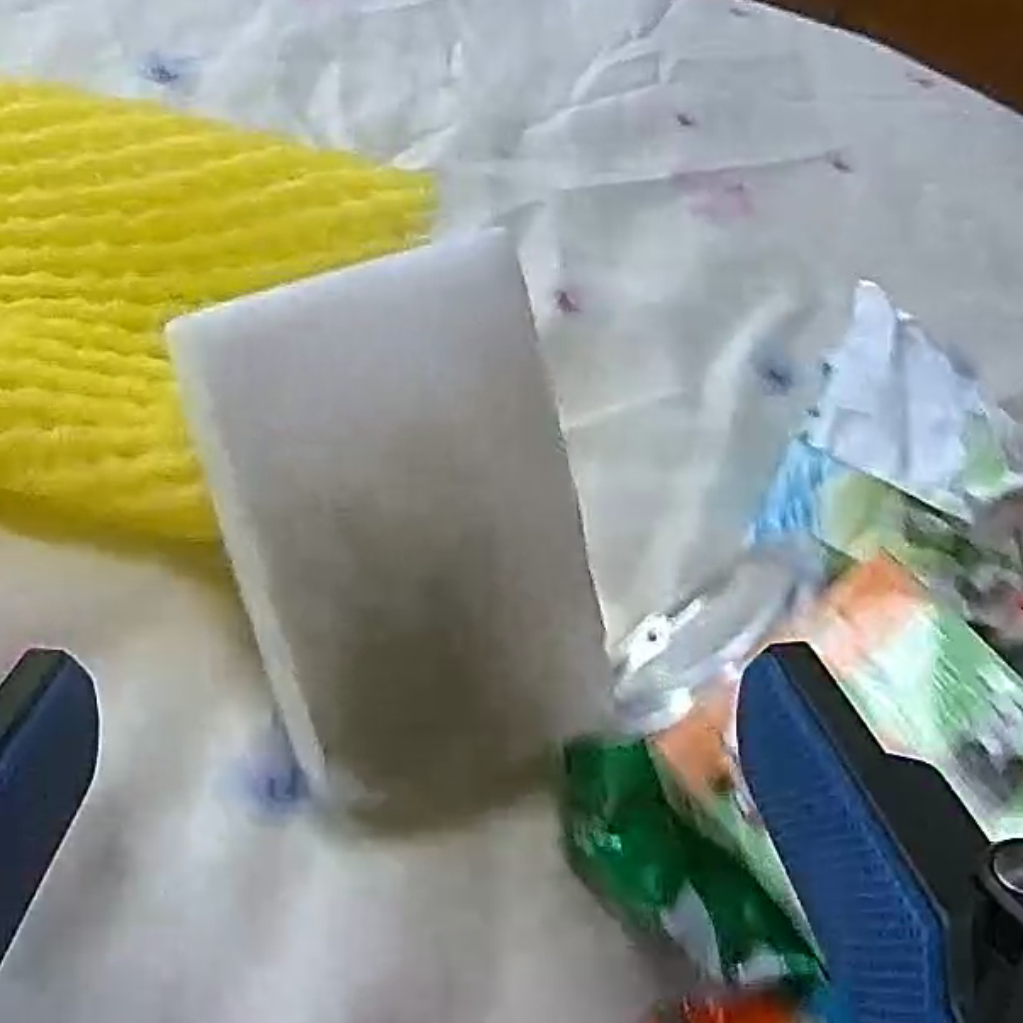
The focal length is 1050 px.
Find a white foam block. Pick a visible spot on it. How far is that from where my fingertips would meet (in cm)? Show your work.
Where the fingertips would meet: at (404, 658), depth ≈ 13.1 cm
White foam block: at (377, 430), depth ≈ 14.1 cm
Forward = object depth − fingertip depth = 14.1 − 13.1 = 1.0 cm
Right of the fingertips ≈ -0.4 cm
Down from the fingertips ≈ -2.9 cm
Straight-line distance = √(forward² + right² + down²) = √(1.0² + (-0.4)² + (-2.9)²) = 3.1 cm
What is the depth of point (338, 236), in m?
0.205
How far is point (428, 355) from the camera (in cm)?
14.3
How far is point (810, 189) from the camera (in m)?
0.304
